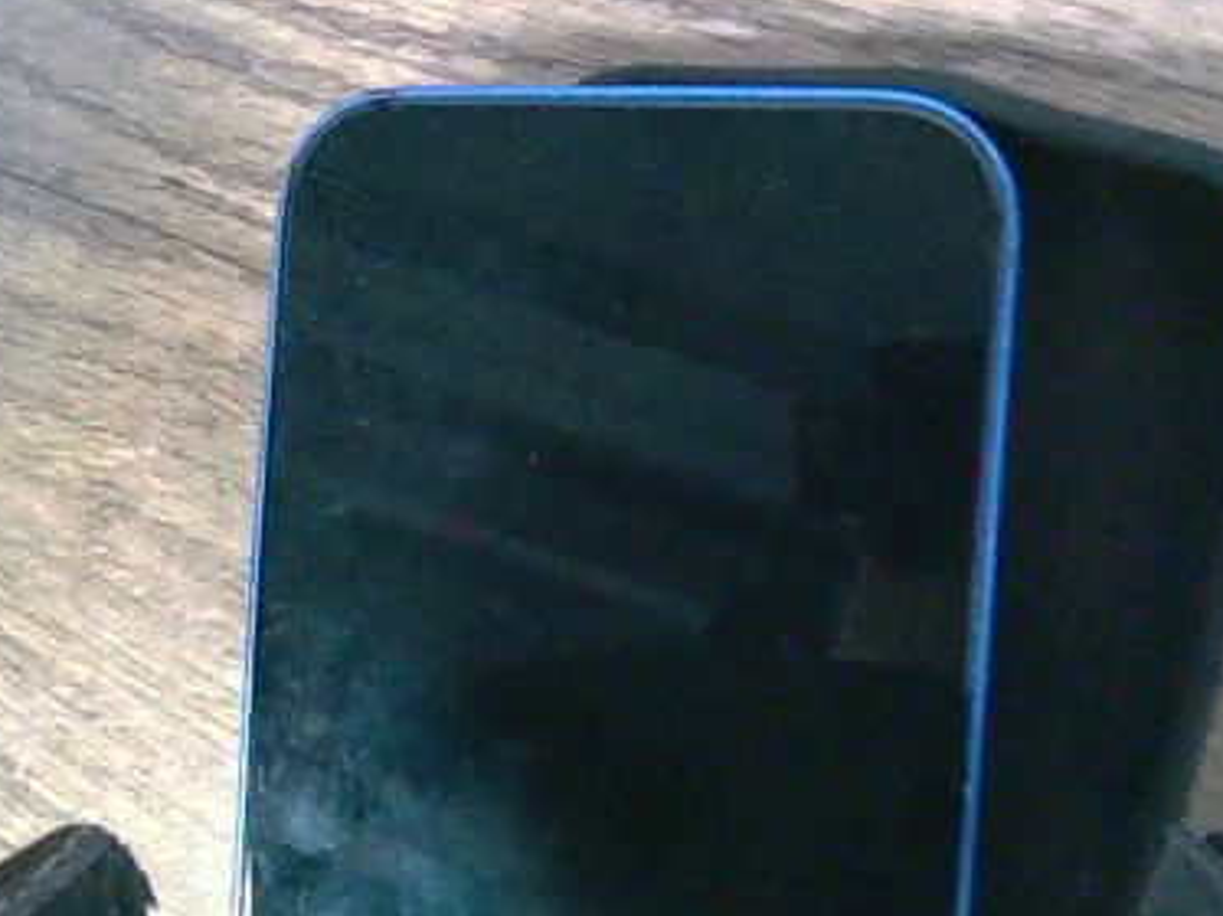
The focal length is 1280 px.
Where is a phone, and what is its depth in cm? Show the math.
Pixel: (642, 361)
Endpoints: (249, 645), (987, 686)
Size in the image = sqrt((987 - 249)^2 + (686 - 645)^2) = 739 px
Real size ≈ 6.8 cm
Depth = focal length * real size / size in the image = 1280 * 6.8 / 739 = 11.8 cm
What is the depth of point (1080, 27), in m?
0.120
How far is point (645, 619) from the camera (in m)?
0.118
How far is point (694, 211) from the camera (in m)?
0.116
